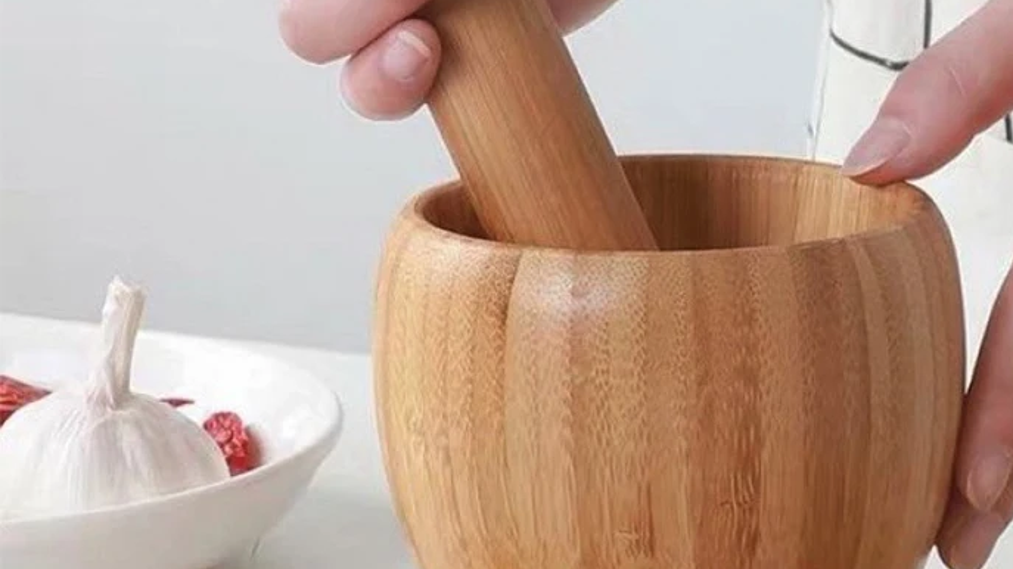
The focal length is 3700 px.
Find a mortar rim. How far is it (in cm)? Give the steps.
Location: (780, 161)
Endpoints: (395, 218), (935, 205)
Apparent size = sqrt((935 - 395)^2 + (218 - 205)^2) = 540 px
Physical size: about 10.3 cm
Distance = focal length * physical size / apparent size = 3700 * 10.3 / 540 = 70.6 cm
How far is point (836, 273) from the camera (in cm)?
67.0
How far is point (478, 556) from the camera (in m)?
0.690
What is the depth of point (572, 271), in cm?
66.6
